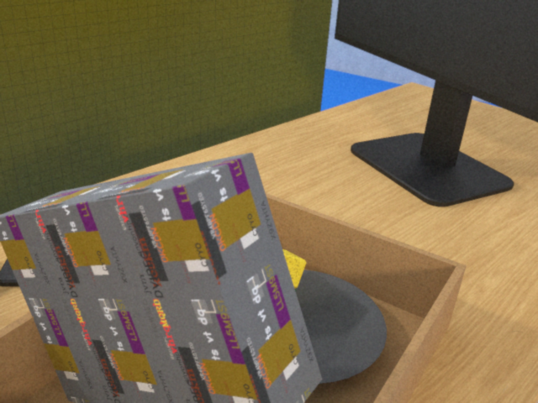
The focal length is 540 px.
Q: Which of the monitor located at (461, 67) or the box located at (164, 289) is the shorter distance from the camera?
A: the box
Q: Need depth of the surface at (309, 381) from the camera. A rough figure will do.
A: approx. 34 centimeters
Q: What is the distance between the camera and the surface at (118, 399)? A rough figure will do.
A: approx. 38 centimeters
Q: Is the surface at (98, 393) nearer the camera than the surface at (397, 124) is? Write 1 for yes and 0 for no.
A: 1
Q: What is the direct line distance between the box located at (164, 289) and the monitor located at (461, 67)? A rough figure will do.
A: approx. 61 centimeters
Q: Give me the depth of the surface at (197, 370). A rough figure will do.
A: approx. 32 centimeters
